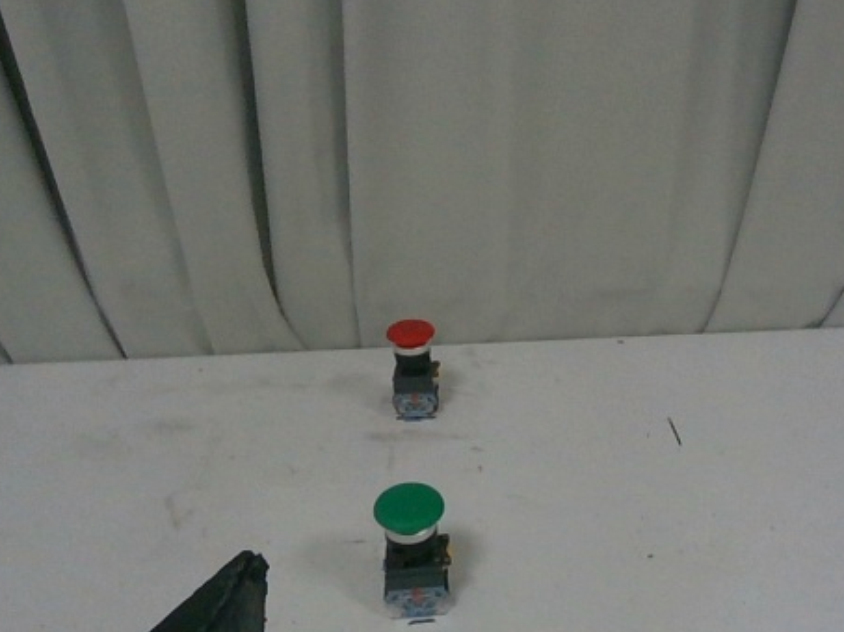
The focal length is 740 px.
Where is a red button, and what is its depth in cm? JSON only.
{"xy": [409, 333], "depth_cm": 57.8}
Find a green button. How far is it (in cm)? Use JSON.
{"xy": [409, 508], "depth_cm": 39.2}
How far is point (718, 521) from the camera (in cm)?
49.3
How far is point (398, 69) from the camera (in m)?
0.554
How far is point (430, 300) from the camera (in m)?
0.683
